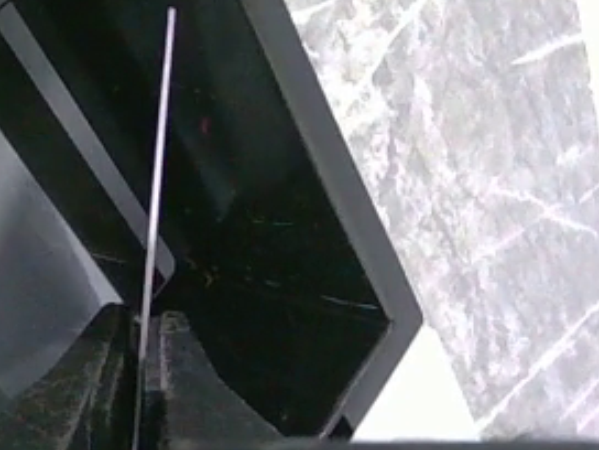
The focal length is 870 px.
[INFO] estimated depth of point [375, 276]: 17.7 centimetres.
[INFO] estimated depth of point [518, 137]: 38.6 centimetres.
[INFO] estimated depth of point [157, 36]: 15.4 centimetres.
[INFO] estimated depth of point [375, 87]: 30.1 centimetres.
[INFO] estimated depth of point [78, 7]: 16.1 centimetres.
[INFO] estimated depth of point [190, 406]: 9.6 centimetres.
